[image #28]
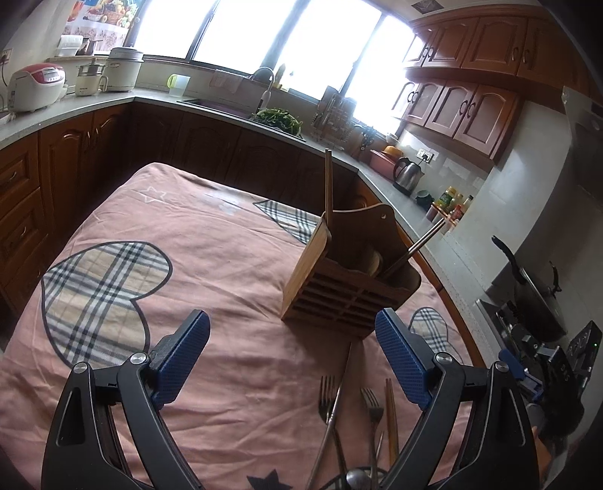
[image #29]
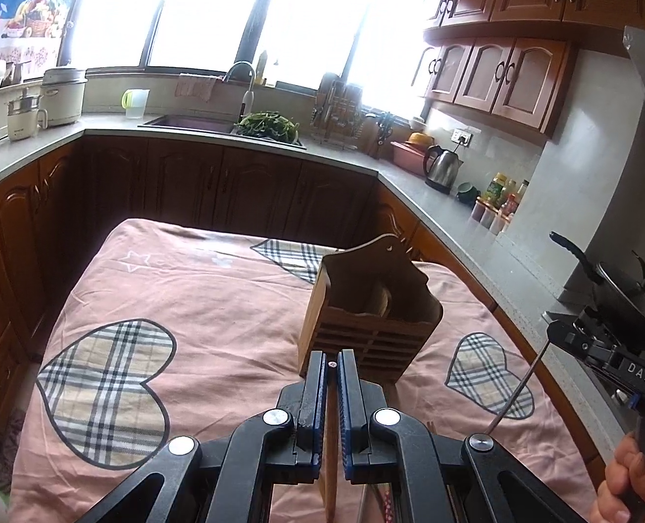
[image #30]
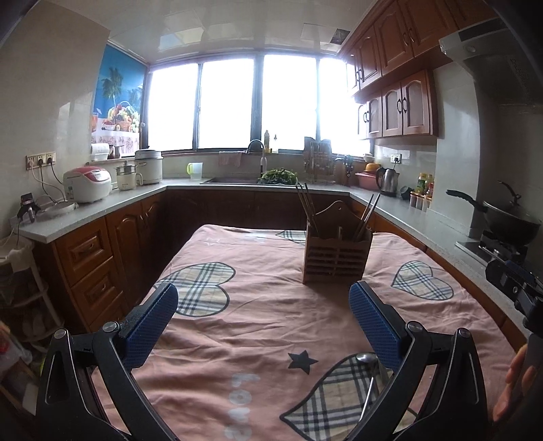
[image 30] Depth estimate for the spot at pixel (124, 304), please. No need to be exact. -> 993 mm.
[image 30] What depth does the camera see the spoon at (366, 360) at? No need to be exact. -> 238 mm.
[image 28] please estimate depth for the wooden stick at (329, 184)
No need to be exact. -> 257 mm.
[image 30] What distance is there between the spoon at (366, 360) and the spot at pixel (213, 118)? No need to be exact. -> 2364 mm.
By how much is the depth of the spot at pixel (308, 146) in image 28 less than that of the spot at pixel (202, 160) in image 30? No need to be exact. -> 788 mm.
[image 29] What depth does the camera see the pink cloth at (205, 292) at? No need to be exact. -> 439 mm.
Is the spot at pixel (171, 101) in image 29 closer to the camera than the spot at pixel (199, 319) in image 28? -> No.
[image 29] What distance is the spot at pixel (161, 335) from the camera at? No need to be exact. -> 345 mm.
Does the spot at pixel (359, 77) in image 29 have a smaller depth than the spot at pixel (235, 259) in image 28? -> No.
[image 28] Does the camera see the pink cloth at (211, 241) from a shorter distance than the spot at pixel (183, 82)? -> Yes.
